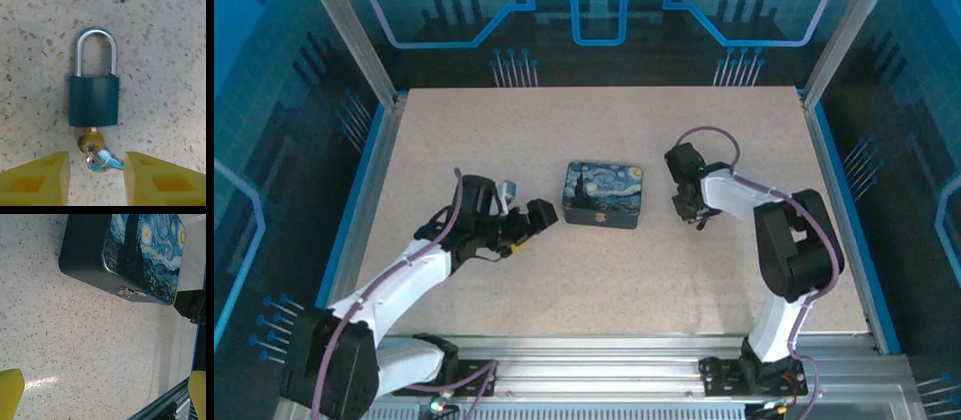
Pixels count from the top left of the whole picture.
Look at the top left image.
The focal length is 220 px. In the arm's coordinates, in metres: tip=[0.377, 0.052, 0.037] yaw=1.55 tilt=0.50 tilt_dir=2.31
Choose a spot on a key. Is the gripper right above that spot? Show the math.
Key: at (91, 141)
Spot straight below the gripper: (82, 144)
Offset right in the image ≈ 0.005 m
Offset up in the image ≈ 0.001 m
Image right, in the arm's axes = (cos(yaw), sin(yaw)) = (cos(1.55), sin(1.55)) = (0.021, 1.000)
Image up, in the arm's axes = (-sin(yaw), cos(yaw)) = (-1.000, 0.021)
Move = offset right · image right + offset up · image up = 0.005 · (0.021, 1.000) + 0.001 · (-1.000, 0.021) = (-0.001, 0.005) m
New position = tip + move = (0.377, 0.052) + (-0.001, 0.005) = (0.376, 0.057) m
Distance to move = √((-0.001)² + 0.005²) = 0.005 m
Lined up (within 0.02 m)? 0.005 < 0.02, so yes
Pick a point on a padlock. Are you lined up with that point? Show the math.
Padlock: at (94, 85)
Spot straight below the gripper: (82, 144)
Offset right in the image ≈ 0.004 m
Offset up in the image ≈ 0.031 m
Image right, in the arm's axes = (cos(yaw), sin(yaw)) = (cos(1.55), sin(1.55)) = (0.021, 1.000)
Image up, in the arm's axes = (-sin(yaw), cos(yaw)) = (-1.000, 0.021)
Move = offset right · image right + offset up · image up = 0.004 · (0.021, 1.000) + 0.031 · (-1.000, 0.021) = (-0.031, 0.005) m
New position = tip + move = (0.377, 0.052) + (-0.031, 0.005) = (0.346, 0.057) m
Distance to move = √((-0.031)² + 0.005²) = 0.031 m
Lined up (within 0.02 m)? 0.031 ≥ 0.02, so no
